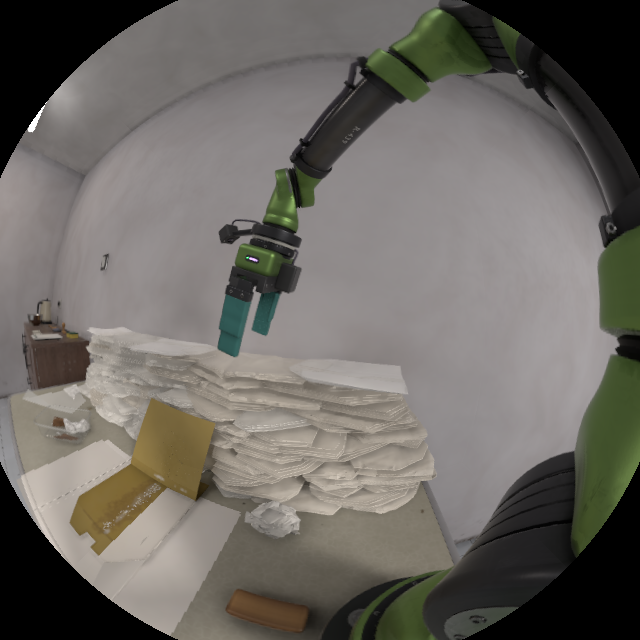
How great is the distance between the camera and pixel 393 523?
0.208m

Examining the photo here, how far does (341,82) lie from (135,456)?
1479 millimetres

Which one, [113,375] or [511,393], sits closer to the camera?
[113,375]

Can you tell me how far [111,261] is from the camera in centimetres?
66.7

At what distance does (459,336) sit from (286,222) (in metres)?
0.499

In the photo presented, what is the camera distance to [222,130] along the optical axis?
1.936 ft

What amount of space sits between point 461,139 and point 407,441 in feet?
3.290

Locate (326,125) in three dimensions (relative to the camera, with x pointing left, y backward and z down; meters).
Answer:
(-0.006, -0.145, -0.192)

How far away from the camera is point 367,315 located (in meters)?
0.507

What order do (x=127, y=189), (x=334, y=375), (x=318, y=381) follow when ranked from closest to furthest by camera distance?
1. (x=318, y=381)
2. (x=334, y=375)
3. (x=127, y=189)

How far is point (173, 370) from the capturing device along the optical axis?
40.7 centimetres

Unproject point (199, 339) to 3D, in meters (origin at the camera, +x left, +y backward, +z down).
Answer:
(0.368, -0.570, 0.059)

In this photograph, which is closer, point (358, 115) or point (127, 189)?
point (358, 115)

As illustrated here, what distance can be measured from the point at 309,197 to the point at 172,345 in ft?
1.598

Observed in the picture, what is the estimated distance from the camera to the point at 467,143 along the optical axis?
456 mm

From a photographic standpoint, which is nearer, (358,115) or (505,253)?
(358,115)

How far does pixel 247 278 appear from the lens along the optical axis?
23.1 cm

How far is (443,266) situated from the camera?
480 mm

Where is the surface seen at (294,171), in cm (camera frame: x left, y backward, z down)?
(3.2, -21.9, -18.7)

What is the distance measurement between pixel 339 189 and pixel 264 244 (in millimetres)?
417

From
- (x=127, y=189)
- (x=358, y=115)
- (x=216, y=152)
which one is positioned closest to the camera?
(x=358, y=115)

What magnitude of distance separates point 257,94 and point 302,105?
0.339 metres

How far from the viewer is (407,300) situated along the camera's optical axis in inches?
19.44
